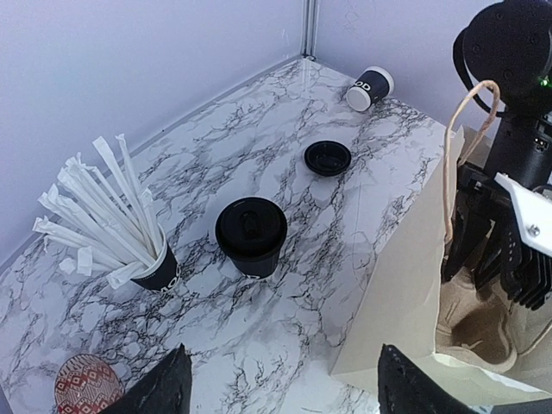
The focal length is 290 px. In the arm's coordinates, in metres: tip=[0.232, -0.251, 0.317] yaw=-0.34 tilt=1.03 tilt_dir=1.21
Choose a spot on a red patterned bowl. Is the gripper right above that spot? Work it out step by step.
Red patterned bowl: at (89, 385)
Where the gripper would land: (279, 381)
Gap right in the picture ≈ -0.283 m
Gap up in the picture ≈ -0.040 m
Picture right, in the arm's axes = (cos(yaw), sin(yaw)) = (cos(-0.34), sin(-0.34)) = (0.943, -0.333)
Picture up, in the arm's axes = (-sin(yaw), cos(yaw)) = (0.333, 0.943)
Move = gap right × picture right + gap up × picture up = -0.283 × (0.943, -0.333) + (-0.040) × (0.333, 0.943) = (-0.280, 0.057) m
New position = tip + move = (0.232, -0.251) + (-0.280, 0.057) = (-0.048, -0.194) m
Distance to move = √((-0.280)² + 0.057²) = 0.286 m
Lined up (within 0.02 m)? 0.286 ≥ 0.02, so no
